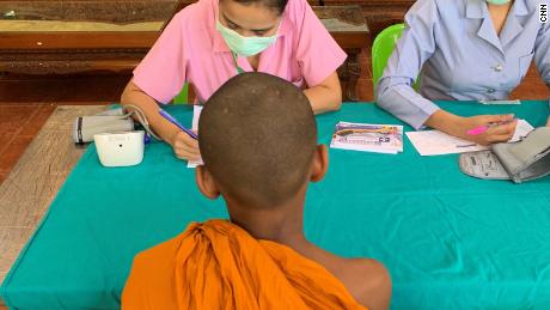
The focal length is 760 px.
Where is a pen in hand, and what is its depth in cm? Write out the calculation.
Pixel: (177, 123)
Edge pixels: (159, 109), (197, 139)
Size in the image = √((197 - 159)² + (139 - 109)²) = 48 px
True size ≈ 12.4 cm
Distance from the camera = focal length · true size / size in the image = 760 · 12.4 / 48 = 196.3 cm
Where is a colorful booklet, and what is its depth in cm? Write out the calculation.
Pixel: (368, 138)
Edge pixels: (332, 135), (402, 139)
Size in the image = √((402 - 332)² + (139 - 135)²) = 70 px
True size ≈ 18.0 cm
Distance from the camera = focal length · true size / size in the image = 760 · 18.0 / 70 = 195.4 cm
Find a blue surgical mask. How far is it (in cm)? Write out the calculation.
Pixel: (244, 42)
Edge pixels: (218, 30), (268, 47)
Size in the image = √((268 - 218)² + (47 - 30)²) = 53 px
True size ≈ 13.6 cm
Distance from the camera = focal length · true size / size in the image = 760 · 13.6 / 53 = 195.0 cm
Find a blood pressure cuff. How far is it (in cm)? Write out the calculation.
Pixel: (101, 125)
Edge pixels: (73, 132), (130, 117)
Size in the image = √((130 - 73)² + (132 - 117)²) = 59 px
True size ≈ 15.5 cm
Distance from the camera = focal length · true size / size in the image = 760 · 15.5 / 59 = 199.7 cm
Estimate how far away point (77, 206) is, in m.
1.743
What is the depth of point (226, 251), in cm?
139.3
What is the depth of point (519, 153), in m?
1.841
